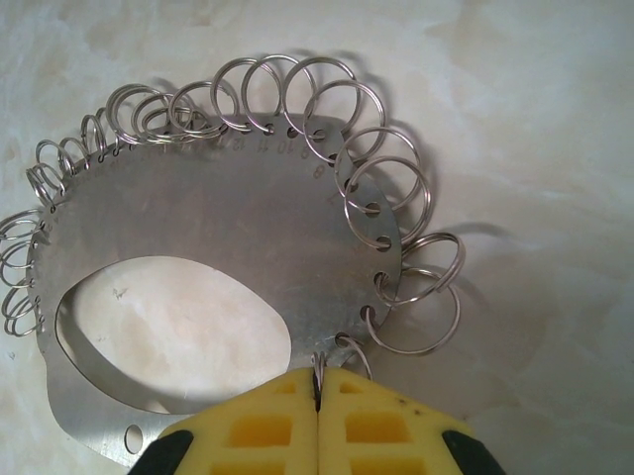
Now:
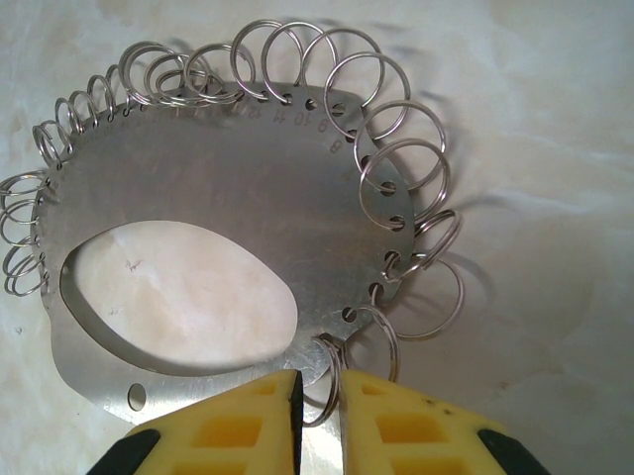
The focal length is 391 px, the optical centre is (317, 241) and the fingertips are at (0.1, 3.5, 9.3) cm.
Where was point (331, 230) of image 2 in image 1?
[319, 254]
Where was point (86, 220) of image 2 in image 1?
[80, 260]
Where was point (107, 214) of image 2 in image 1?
[100, 253]
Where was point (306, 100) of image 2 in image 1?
[288, 129]
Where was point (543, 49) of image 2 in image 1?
[496, 90]
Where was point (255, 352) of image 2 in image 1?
[234, 381]
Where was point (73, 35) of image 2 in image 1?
[63, 67]
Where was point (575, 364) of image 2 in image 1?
[529, 398]
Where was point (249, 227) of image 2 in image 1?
[238, 257]
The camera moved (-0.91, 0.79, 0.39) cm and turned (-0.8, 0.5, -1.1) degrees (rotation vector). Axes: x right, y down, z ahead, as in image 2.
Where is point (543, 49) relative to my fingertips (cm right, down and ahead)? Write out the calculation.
Same point in image 1: (496, 90)
Lens distortion: small
With the camera's turn undone = (496, 90) rotated by (0.8, -0.5, 1.1) degrees = (496, 88)
Shift in x = 496 - 543 = -47 px
Pixels from centre = 496 - 317 = 179 px
Depth = (focal length * move right - pixels from centre * move ahead) / shift = (391 * (-0.91) - 179 * 0.39) / (-47) = (-355.81 - 69.81) / (-47) = -425.62 / (-47) = 9.1 cm
Right of the camera = (x - centre x) * depth / focal length = (543 - 317) * 9.1 / 391 = 5.3 cm
Down from the camera = (y - centre y) * depth / focal length = (49 - 241) * 9.1 / 391 = -4.5 cm
From the fingertips = (right, down, depth) - fingertips = (5.3, -4.5, 9.1) - (0.1, 3.5, 9.3) = (5.2, -8.0, -0.2) cm
Would closing now pinch that exact spot? no
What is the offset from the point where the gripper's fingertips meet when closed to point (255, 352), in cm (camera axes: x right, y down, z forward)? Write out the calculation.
Same point in image 1: (234, 381)
Lens distortion: small
With the camera's turn undone = (234, 381) rotated by (0.8, -0.5, 1.1) degrees = (228, 373)
Shift in x = 228 - 255 = -27 px
Pixels from centre = 228 - 317 = -89 px
Depth = (focal length * move right - pixels from centre * move ahead) / shift = (391 * (-0.91) - (-89) * 0.39) / (-27) = (-355.81 - (-34.71)) / (-27) = -321.1 / (-27) = 11.9 cm
Right of the camera = (x - centre x) * depth / focal length = (255 - 317) * 11.9 / 391 = -1.9 cm
Down from the camera = (y - centre y) * depth / focal length = (352 - 241) * 11.9 / 391 = 3.4 cm
From the fingertips = (right, down, depth) - fingertips = (-1.9, 3.4, 11.9) - (0.1, 3.5, 9.3) = (-2.0, -0.1, 2.6) cm
Would closing now pinch that exact spot? no
